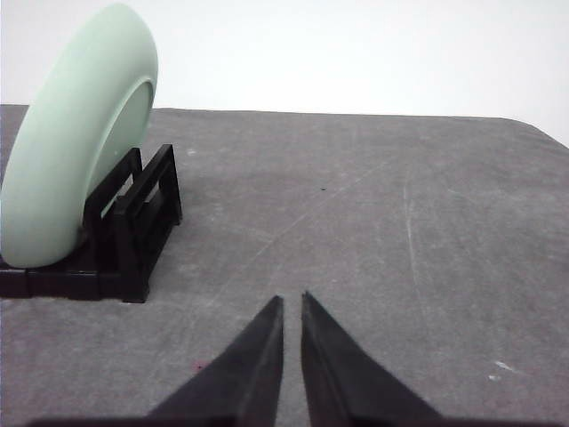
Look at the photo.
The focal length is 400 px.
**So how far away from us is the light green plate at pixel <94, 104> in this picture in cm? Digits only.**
22.4

